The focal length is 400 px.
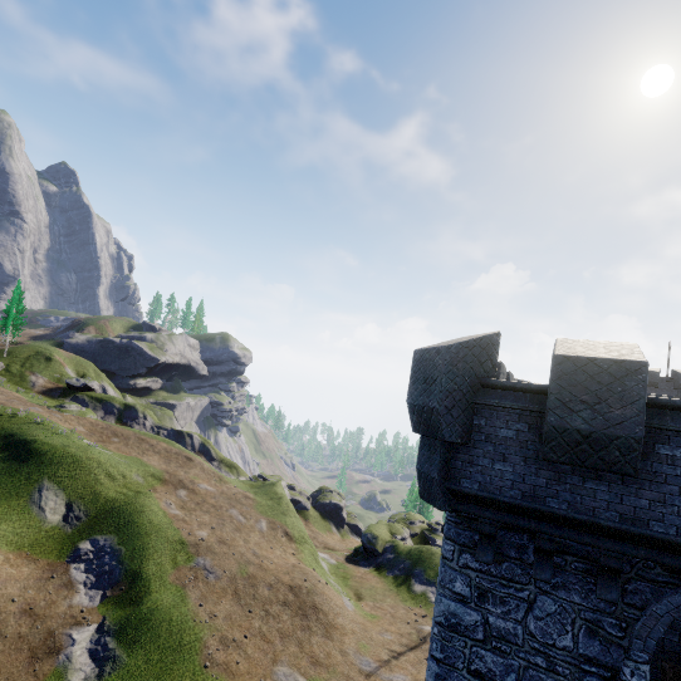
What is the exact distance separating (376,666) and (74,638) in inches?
677

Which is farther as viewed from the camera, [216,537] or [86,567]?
[216,537]

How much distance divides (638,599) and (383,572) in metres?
39.0

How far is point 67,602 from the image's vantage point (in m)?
24.5

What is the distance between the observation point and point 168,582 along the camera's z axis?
2642cm

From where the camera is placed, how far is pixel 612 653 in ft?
20.2

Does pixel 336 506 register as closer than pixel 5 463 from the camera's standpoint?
No

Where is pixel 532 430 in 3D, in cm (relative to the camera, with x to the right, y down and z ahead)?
(348, 165, 700)

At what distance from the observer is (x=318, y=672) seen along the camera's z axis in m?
22.2

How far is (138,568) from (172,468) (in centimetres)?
1525

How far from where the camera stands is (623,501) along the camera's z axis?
6.14 meters

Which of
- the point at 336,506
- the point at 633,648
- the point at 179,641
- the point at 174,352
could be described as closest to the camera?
the point at 633,648

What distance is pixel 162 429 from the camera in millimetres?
56350

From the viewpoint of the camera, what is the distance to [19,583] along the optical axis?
2463 centimetres

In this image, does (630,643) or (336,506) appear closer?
(630,643)

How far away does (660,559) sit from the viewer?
5.82 metres

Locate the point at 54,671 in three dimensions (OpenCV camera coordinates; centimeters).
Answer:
(-1449, 1696, 2059)

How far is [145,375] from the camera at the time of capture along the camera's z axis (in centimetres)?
7563

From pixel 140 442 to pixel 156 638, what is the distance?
26233 mm

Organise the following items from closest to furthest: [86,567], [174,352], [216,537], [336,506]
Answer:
[86,567], [216,537], [336,506], [174,352]

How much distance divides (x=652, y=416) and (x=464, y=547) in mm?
4115

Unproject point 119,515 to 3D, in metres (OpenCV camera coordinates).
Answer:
(-16.91, 13.69, 31.48)

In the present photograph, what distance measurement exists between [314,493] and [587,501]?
61.0 meters
